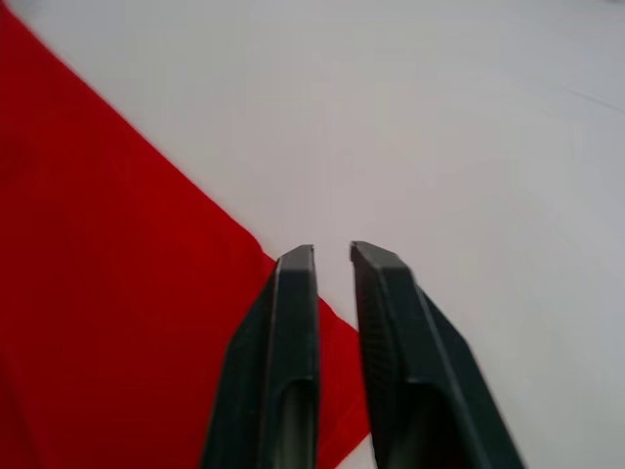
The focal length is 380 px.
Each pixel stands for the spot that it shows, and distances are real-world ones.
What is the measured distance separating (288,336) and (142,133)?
20.0cm

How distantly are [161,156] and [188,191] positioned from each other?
0.109ft

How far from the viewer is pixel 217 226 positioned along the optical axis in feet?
0.576

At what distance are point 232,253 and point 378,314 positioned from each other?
0.106m

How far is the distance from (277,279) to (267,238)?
0.328ft

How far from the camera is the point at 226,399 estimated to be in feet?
0.190

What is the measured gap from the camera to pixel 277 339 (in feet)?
0.200

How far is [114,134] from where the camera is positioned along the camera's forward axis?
0.705 feet

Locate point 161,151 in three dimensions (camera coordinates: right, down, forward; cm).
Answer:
(-8.3, -4.4, 21.0)

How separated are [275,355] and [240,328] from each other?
0.012 m

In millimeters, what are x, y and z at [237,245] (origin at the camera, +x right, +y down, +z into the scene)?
(-32, 6, 167)

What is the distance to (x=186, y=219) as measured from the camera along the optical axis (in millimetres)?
178

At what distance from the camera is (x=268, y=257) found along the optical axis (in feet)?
0.539

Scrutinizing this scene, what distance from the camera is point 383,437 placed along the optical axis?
66mm

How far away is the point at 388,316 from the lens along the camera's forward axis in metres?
0.065

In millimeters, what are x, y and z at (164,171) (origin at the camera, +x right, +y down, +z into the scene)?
(-77, -31, 199)

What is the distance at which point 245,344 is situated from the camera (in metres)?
0.065

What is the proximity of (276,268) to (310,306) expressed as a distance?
15mm
